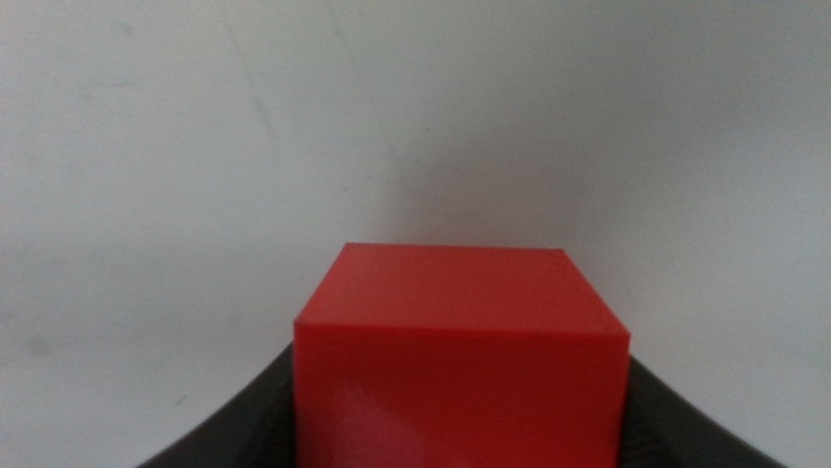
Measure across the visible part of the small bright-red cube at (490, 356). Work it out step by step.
Actual span ≈ 5.2 cm
Edges: (294, 356), (627, 356)
Span in the image = 627 − 294 = 333 px
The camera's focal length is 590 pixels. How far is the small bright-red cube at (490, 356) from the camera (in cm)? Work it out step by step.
Distance = focal length × actual span ÷ span in the image = 590 × 5.2 ÷ 333 = 9.2 cm
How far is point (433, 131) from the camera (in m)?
0.144
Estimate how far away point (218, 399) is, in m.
0.165
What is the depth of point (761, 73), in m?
0.138
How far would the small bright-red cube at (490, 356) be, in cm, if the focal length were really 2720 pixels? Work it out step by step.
Distance = focal length × actual span ÷ span in the image = 2720 × 5.2 ÷ 333 = 42.5 cm
